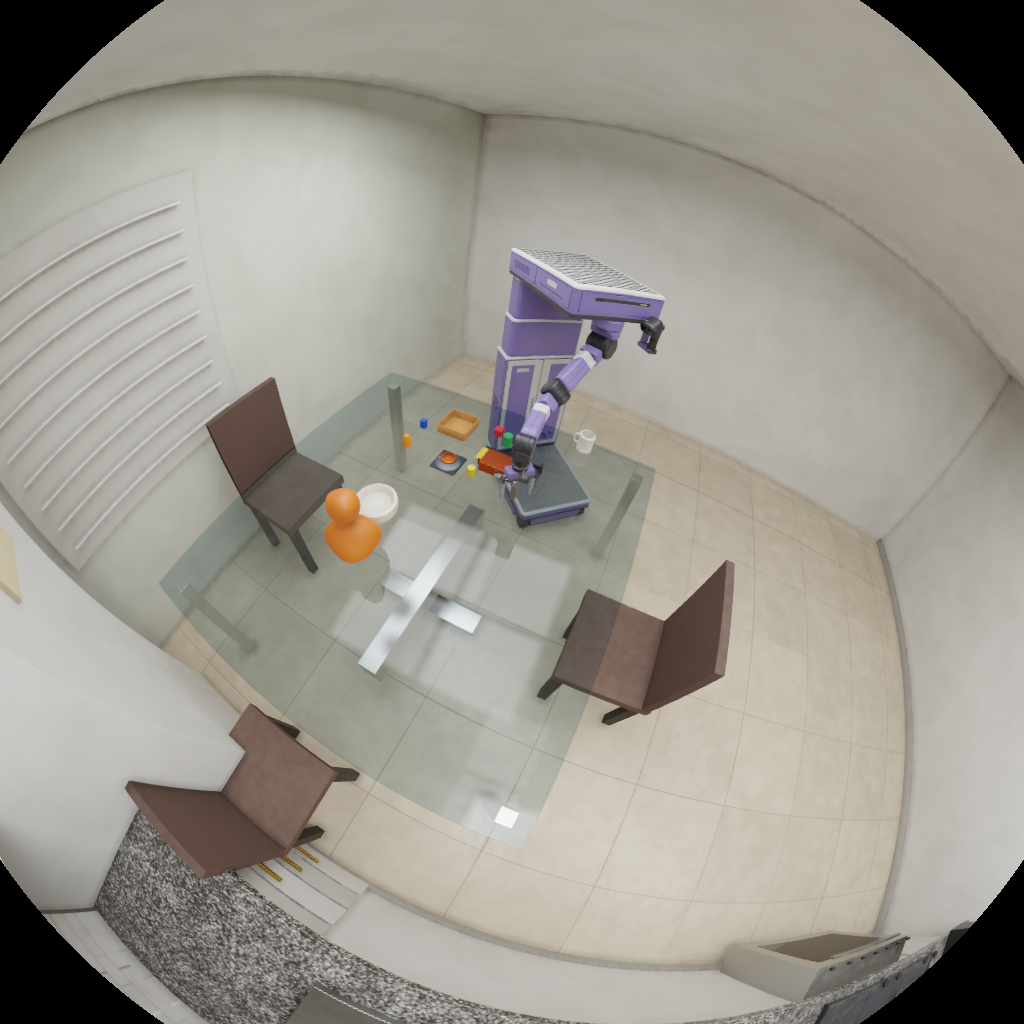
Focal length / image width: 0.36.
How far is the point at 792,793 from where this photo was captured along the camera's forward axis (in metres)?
1.383

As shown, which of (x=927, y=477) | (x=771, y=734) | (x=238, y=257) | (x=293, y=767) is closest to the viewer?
(x=293, y=767)

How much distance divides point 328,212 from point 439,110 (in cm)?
133.7

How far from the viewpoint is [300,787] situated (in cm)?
95.9

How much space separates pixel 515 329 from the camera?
1942 mm

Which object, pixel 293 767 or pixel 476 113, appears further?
pixel 476 113

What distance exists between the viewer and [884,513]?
2.752 metres

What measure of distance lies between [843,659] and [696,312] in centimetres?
319.5

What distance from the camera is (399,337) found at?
281.1cm

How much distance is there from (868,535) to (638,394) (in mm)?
3384

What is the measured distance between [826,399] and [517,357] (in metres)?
2.932

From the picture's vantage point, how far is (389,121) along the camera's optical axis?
1348 mm

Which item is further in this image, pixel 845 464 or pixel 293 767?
pixel 845 464

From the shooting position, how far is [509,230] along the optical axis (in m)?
2.778

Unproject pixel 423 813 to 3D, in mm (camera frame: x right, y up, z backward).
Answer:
(-416, -1418, -1319)

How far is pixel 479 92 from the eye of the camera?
1.331m

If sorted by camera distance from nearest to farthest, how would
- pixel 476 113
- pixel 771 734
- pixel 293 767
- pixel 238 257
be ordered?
pixel 293 767 → pixel 238 257 → pixel 771 734 → pixel 476 113

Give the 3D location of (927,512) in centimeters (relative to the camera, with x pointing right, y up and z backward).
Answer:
(449.7, -0.5, -221.2)

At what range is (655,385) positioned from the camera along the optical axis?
3.311m

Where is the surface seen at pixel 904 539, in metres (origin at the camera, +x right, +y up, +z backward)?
(4.425, -0.310, -2.518)

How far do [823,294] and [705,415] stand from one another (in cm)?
170.9

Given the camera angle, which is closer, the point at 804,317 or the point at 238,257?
the point at 238,257

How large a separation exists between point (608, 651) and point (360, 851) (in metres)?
1.544
